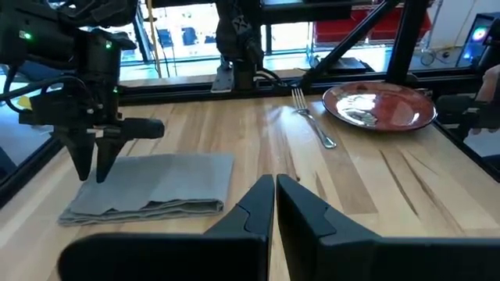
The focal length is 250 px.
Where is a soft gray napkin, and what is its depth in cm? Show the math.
Pixel: (167, 186)
Edges: (78, 193), (229, 182)
Apparent size = √((229 - 78)² + (193 - 182)²) = 151 px
True size ≈ 23.7 cm
Distance from the camera = focal length · true size / apparent size = 250 · 23.7 / 151 = 39.2 cm
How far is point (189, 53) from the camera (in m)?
3.034
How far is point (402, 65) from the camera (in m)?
0.600
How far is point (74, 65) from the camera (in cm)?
32.7
